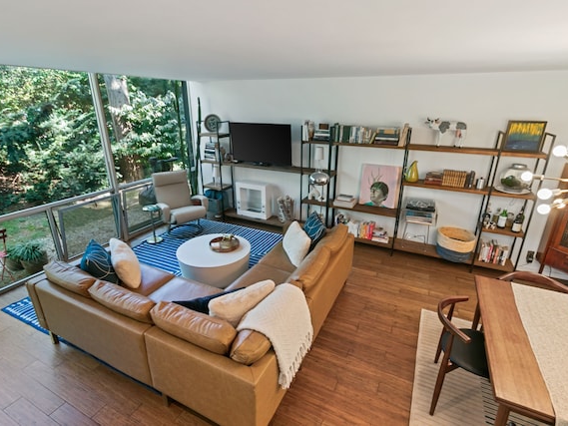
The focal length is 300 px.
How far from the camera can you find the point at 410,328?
9.56ft

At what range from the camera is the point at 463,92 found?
3.54 m

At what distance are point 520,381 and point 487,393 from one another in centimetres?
98

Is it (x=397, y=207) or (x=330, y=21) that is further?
(x=397, y=207)

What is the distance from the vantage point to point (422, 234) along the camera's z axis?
4314mm

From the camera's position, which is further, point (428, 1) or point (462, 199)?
point (462, 199)

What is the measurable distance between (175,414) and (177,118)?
4.70 meters

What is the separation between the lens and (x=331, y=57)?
2.34 meters

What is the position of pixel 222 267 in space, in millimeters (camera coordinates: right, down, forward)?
(-658, 586, 3208)

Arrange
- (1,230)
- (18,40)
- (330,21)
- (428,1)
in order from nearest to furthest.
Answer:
(428,1), (330,21), (18,40), (1,230)

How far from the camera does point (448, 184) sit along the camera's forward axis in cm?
377

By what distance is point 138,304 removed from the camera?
2.06 metres

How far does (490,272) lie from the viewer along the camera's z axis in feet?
12.6

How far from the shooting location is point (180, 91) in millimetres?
5371

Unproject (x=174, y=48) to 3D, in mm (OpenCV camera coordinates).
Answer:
(-751, -1131, 2064)

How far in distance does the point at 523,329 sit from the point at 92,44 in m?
3.31

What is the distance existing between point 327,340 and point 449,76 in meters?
3.35

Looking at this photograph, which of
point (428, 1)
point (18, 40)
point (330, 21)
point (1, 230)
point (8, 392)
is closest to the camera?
point (428, 1)

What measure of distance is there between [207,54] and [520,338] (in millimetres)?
2878

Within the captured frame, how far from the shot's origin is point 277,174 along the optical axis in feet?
16.8

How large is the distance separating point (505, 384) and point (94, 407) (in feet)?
8.61

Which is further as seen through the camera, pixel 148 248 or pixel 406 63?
pixel 148 248

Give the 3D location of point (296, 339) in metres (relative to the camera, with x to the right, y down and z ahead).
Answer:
(0.09, 0.86, 2.02)
